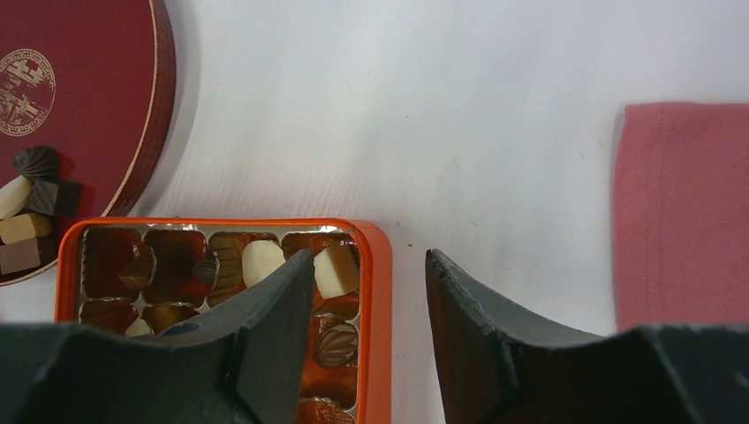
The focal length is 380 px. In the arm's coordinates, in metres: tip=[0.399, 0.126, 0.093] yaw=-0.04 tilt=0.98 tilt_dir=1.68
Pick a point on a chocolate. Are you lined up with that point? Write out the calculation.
Chocolate: pixel (37, 159)
Where the gripper would land if it went straight down: (400, 252)
Offset right in the picture ≈ -0.264 m
Offset up in the picture ≈ 0.068 m
Picture right, in the arm's axes = (cos(yaw), sin(yaw)) = (cos(-0.04), sin(-0.04)) = (0.999, -0.040)
Picture up, in the arm's axes = (-sin(yaw), cos(yaw)) = (0.040, 0.999)
Move = offset right * picture right + offset up * picture up = -0.264 * (0.999, -0.040) + 0.068 * (0.040, 0.999) = (-0.261, 0.078) m
New position = tip + move = (0.399, 0.126) + (-0.261, 0.078) = (0.138, 0.204) m
Distance to move = sqrt((-0.261)^2 + 0.078^2) = 0.272 m
Lined up (within 0.02 m)? 0.272 >= 0.02, so no
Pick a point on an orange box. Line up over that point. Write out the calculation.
Orange box: pixel (373, 265)
Where the gripper would land if it went straight down: (400, 252)
Offset right in the picture ≈ -0.005 m
Offset up in the picture ≈ -0.005 m
Picture right, in the arm's axes = (cos(yaw), sin(yaw)) = (cos(-0.04), sin(-0.04)) = (0.999, -0.040)
Picture up, in the arm's axes = (-sin(yaw), cos(yaw)) = (0.040, 0.999)
Move = offset right * picture right + offset up * picture up = -0.005 * (0.999, -0.040) + (-0.005) * (0.040, 0.999) = (-0.005, -0.005) m
New position = tip + move = (0.399, 0.126) + (-0.005, -0.005) = (0.394, 0.121) m
Distance to move = sqrt((-0.005)^2 + (-0.005)^2) = 0.007 m
Lined up before moving (within 0.02 m)? 0.007 < 0.02, so yes
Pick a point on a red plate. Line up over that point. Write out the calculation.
Red plate: pixel (87, 50)
Where the gripper would land if it went straight down: (400, 252)
Offset right in the picture ≈ -0.236 m
Offset up in the picture ≈ 0.152 m
Picture right, in the arm's axes = (cos(yaw), sin(yaw)) = (cos(-0.04), sin(-0.04)) = (0.999, -0.040)
Picture up, in the arm's axes = (-sin(yaw), cos(yaw)) = (0.040, 0.999)
Move = offset right * picture right + offset up * picture up = -0.236 * (0.999, -0.040) + 0.152 * (0.040, 0.999) = (-0.230, 0.161) m
New position = tip + move = (0.399, 0.126) + (-0.230, 0.161) = (0.169, 0.287) m
Distance to move = sqrt((-0.230)^2 + 0.161^2) = 0.281 m
Lined up before moving (within 0.02 m)? 0.281 >= 0.02, so no
